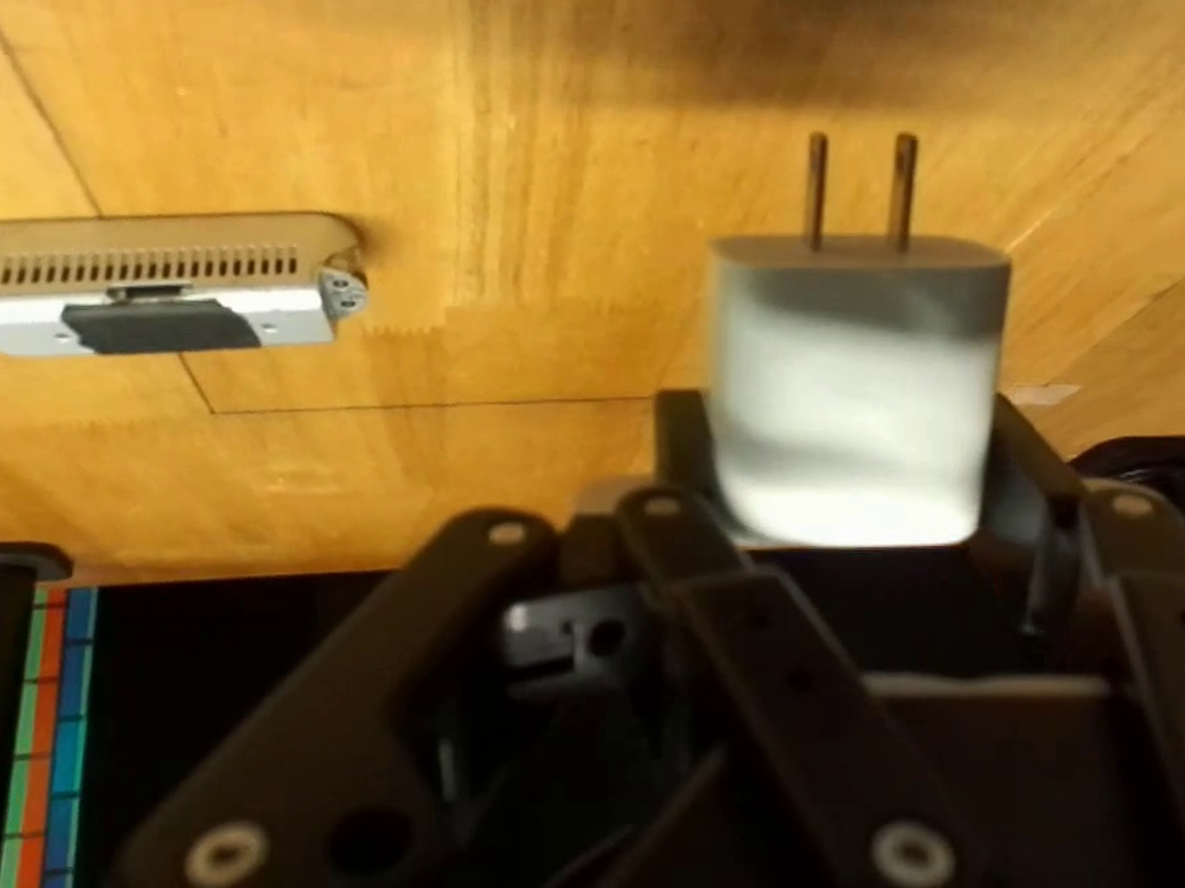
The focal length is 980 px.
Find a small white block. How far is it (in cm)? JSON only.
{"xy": [863, 354], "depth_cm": 13.9}
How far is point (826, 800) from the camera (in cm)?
7.1
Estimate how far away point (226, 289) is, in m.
0.220
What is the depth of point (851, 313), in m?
0.137
